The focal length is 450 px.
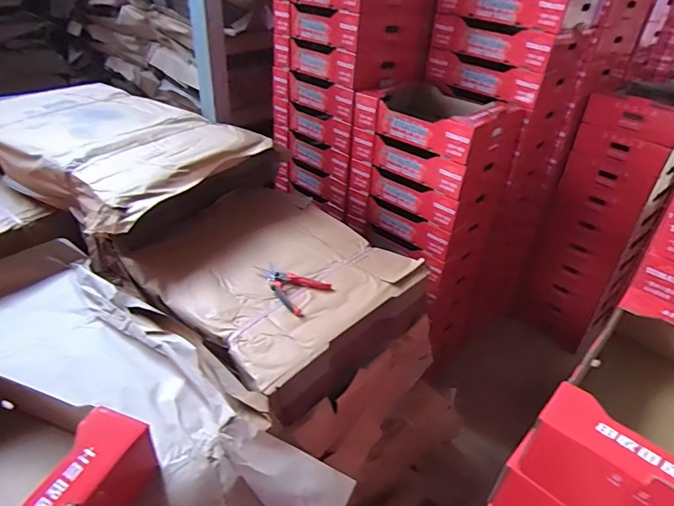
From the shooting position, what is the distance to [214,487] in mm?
660

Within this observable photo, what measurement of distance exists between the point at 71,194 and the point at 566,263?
170.5 centimetres

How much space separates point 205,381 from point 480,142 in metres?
0.875

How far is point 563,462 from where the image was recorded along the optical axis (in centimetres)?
52.0

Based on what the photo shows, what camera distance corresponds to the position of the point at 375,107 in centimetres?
131.0

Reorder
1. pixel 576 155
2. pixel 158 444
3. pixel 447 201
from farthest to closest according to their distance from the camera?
pixel 576 155 → pixel 447 201 → pixel 158 444

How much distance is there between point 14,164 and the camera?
110.9 cm

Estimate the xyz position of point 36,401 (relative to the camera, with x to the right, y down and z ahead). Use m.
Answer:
(-0.466, 0.230, 0.712)

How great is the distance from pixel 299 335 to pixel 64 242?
56.6 cm

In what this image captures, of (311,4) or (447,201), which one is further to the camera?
(311,4)

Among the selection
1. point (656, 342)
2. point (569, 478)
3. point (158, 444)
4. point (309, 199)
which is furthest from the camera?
point (309, 199)

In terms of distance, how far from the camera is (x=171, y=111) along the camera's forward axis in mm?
1402

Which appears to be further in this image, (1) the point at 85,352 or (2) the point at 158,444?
(1) the point at 85,352

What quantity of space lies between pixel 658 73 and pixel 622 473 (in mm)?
1916

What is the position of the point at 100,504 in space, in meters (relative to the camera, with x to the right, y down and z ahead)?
(-0.283, 0.301, 0.547)

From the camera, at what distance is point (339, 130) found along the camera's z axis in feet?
4.698

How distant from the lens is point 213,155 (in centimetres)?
120.6

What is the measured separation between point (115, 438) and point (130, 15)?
2118 millimetres

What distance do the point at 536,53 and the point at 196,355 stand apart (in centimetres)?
117.5

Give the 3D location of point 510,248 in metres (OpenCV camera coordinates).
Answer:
(0.692, -0.019, 1.763)

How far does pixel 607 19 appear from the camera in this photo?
1.346 m

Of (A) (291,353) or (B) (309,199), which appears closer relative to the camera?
(A) (291,353)

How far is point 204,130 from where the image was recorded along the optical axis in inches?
51.27
